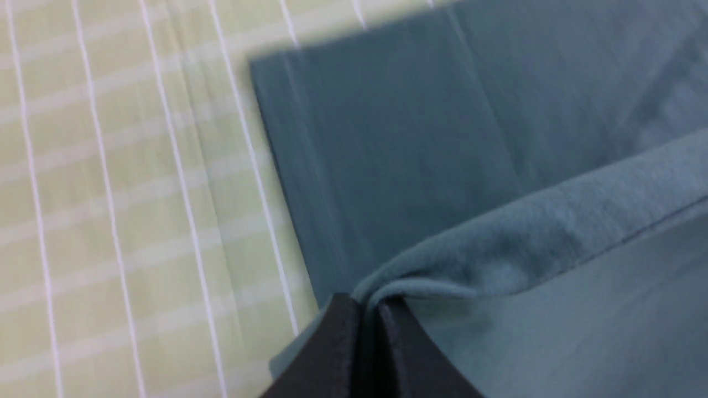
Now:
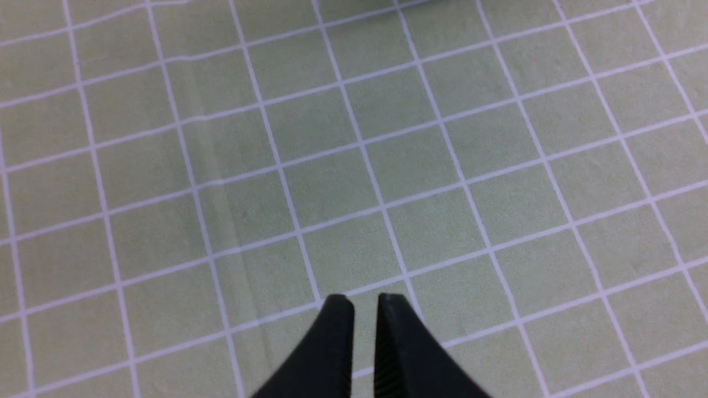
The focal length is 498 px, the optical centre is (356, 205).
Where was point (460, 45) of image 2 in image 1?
out of view
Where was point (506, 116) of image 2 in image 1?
out of view
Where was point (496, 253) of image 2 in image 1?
out of view
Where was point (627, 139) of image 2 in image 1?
out of view
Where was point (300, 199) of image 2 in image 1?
out of view
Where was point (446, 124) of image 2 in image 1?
out of view
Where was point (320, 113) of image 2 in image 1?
out of view
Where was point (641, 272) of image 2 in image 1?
out of view
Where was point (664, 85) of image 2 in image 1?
out of view
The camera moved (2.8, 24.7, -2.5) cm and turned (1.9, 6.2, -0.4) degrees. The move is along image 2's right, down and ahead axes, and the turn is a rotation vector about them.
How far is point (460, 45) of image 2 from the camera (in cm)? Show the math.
Match in image 1: out of view, so can't triangulate
Estimated depth ≈ 30.5 cm
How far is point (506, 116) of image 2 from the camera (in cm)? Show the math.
Match in image 1: out of view, so can't triangulate
Estimated depth ≈ 29.4 cm
